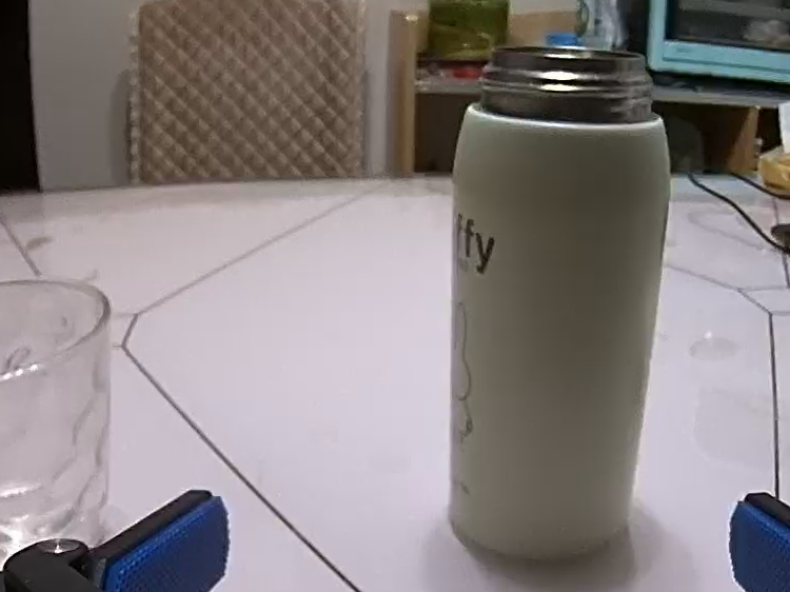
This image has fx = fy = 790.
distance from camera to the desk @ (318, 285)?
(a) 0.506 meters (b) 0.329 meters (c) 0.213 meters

a

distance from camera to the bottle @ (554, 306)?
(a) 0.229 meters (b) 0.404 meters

a

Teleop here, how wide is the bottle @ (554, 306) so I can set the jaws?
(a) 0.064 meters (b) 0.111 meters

a

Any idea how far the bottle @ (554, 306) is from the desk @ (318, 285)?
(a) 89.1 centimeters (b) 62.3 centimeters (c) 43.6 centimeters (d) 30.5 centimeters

d

